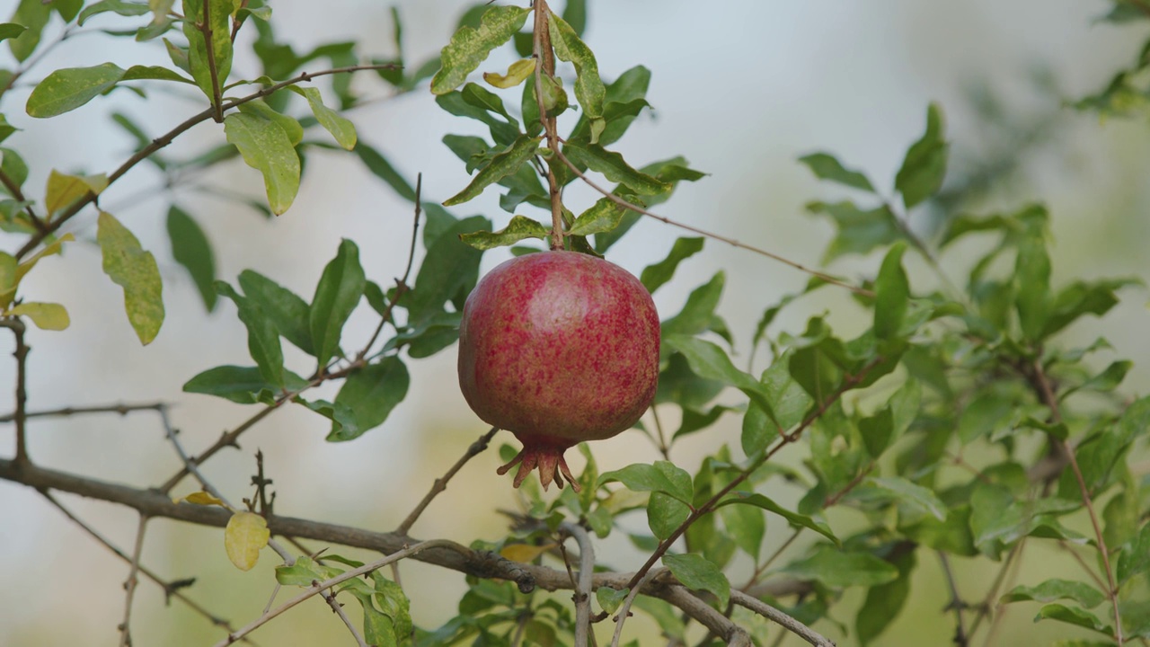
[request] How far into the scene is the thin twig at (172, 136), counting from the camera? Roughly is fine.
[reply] Looks like 62 cm.
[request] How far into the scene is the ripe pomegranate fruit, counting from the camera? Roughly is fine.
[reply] Looks like 59 cm.
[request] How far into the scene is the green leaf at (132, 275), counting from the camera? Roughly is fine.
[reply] Looks like 62 cm.
